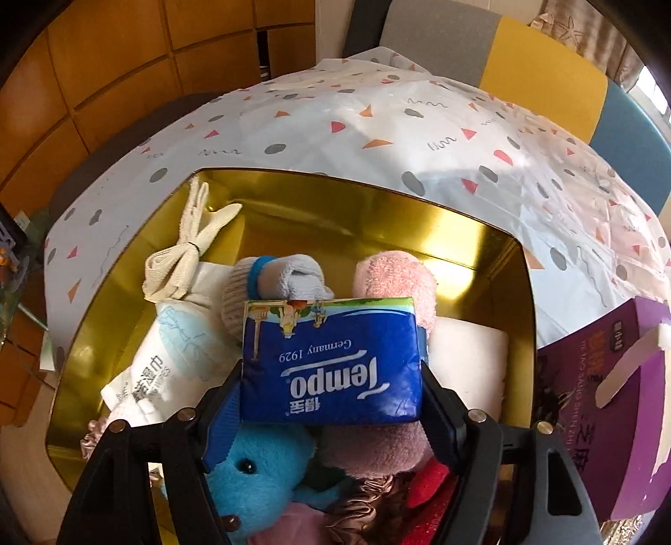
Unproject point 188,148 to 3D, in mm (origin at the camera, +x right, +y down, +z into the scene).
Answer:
(-220, -226, 313)

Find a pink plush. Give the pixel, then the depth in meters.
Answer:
(394, 285), 0.136 meters

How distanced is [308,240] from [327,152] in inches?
5.32

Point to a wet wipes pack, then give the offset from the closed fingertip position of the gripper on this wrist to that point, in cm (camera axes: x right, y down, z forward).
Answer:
[168, 356], offset (-9.2, 0.0, -0.7)

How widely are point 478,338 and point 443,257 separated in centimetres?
8.2

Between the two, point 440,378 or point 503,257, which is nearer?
point 440,378

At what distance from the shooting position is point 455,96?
33.4 cm

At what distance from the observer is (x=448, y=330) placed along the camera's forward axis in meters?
0.144

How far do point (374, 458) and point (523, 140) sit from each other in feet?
2.060

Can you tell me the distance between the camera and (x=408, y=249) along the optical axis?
0.674 ft

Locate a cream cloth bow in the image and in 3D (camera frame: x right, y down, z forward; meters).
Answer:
(189, 251), at (-0.099, -0.029, 0.161)

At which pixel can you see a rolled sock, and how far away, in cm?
(272,281), 12.3 cm

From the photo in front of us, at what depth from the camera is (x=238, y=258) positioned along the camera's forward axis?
0.673 feet

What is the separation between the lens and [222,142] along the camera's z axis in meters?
0.306

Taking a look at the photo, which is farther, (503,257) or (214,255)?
(214,255)

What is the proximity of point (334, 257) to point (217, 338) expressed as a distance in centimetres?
11.0

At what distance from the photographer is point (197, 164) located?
0.285 metres

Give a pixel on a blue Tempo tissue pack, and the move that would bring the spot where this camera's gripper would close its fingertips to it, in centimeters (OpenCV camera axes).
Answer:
(331,360), offset (0.0, -1.1, -3.3)

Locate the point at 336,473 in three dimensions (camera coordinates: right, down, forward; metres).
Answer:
(0.003, 0.090, 0.105)

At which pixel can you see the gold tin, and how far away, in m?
[377,201], 0.180 m

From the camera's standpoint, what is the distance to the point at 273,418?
3.52 inches

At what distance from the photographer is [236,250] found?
20.9cm

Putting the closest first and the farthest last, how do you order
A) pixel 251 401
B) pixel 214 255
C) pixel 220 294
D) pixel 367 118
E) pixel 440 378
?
pixel 251 401 < pixel 440 378 < pixel 220 294 < pixel 214 255 < pixel 367 118
